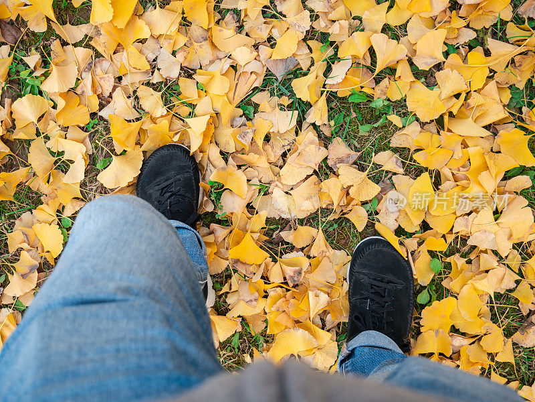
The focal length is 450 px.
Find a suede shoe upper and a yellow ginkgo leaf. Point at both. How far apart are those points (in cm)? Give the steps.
Suede shoe upper: at (380, 291), depth ≈ 69.5 cm
Yellow ginkgo leaf: at (291, 344), depth ≈ 65.2 cm
Offset in the image plane ≈ 15.7 cm
Depth offset = 69.5 - 65.2 = 4.3 cm
Distance = √(offset in the image plane² + depth offset²) = √(15.7² + 4.3²) = 16.3 cm
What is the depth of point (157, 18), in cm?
67.5
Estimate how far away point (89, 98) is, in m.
0.690
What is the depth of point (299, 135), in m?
0.684
